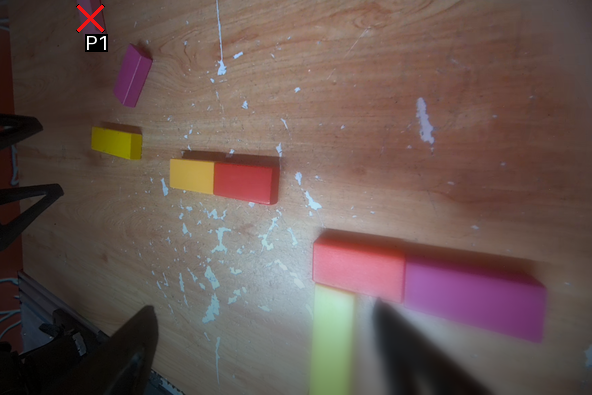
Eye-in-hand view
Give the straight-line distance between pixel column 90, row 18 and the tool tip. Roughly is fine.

40 cm.

